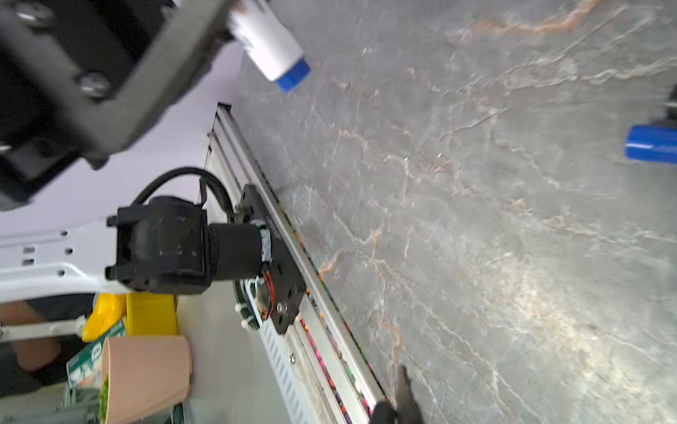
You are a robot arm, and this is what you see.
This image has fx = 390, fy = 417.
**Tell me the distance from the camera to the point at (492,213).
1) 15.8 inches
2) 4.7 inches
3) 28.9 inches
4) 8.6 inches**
4

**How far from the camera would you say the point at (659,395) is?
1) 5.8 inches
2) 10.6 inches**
1

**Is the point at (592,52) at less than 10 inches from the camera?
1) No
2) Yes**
2

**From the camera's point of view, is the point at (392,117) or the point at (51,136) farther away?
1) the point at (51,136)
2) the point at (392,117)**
2

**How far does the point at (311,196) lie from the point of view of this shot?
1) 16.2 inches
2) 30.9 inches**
1

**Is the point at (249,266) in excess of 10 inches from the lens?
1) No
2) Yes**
2

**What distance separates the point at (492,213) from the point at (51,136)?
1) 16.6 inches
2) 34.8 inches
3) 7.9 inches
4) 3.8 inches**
3

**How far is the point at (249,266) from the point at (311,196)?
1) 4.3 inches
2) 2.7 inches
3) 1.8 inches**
1

